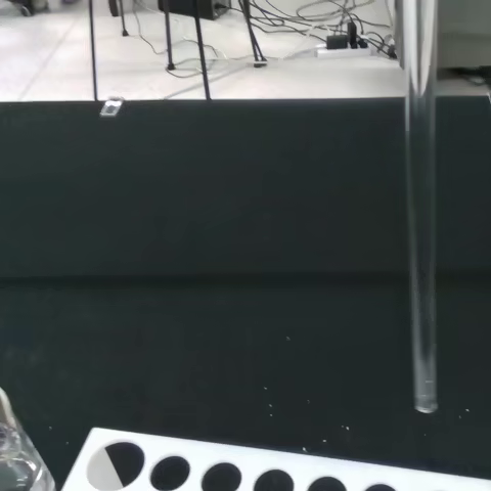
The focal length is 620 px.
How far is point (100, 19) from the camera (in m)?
2.80
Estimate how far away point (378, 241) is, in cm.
61.9
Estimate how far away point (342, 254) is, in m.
0.61
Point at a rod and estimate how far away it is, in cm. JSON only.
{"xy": [426, 291], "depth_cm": 56.9}
